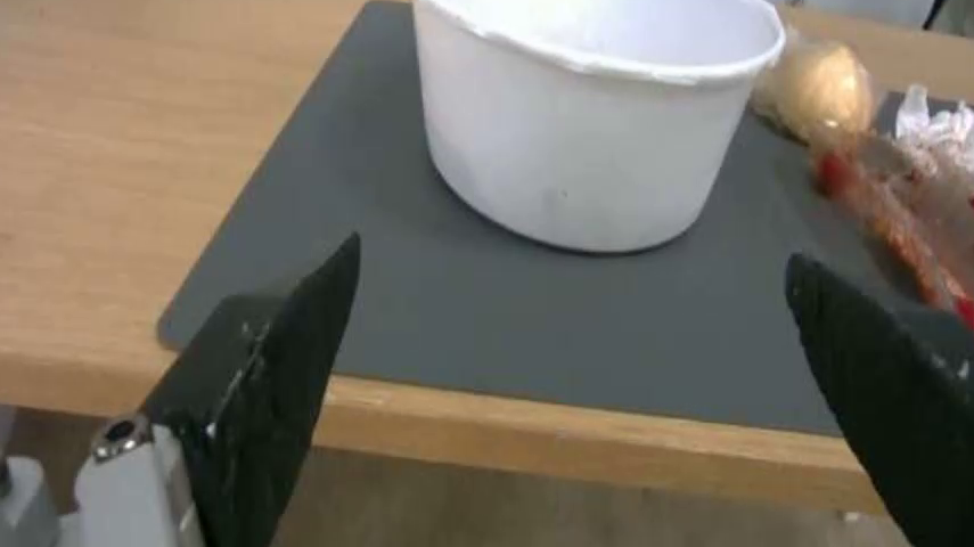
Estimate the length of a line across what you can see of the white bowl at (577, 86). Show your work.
True span ≈ 17.6 cm
Opposite edges: (416, 33), (730, 138)
Span in the image = sqrt((730 - 416)^2 + (138 - 33)^2) = 331 px
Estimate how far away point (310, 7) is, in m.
0.52
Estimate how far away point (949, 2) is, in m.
1.93
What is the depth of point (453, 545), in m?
1.04
